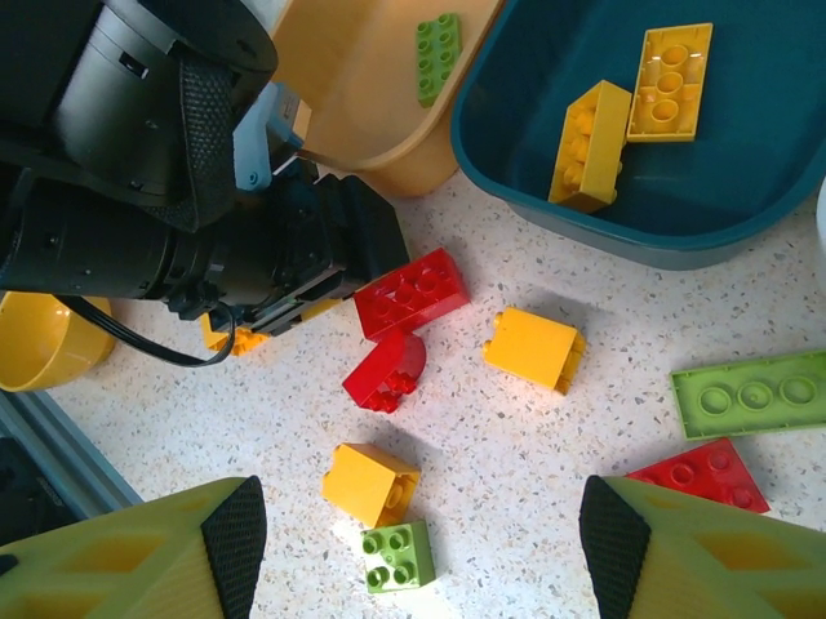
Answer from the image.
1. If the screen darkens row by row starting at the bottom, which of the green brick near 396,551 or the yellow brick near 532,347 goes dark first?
The green brick.
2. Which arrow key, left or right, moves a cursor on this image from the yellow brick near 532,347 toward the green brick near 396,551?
Left.
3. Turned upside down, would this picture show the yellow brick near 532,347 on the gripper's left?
Yes.
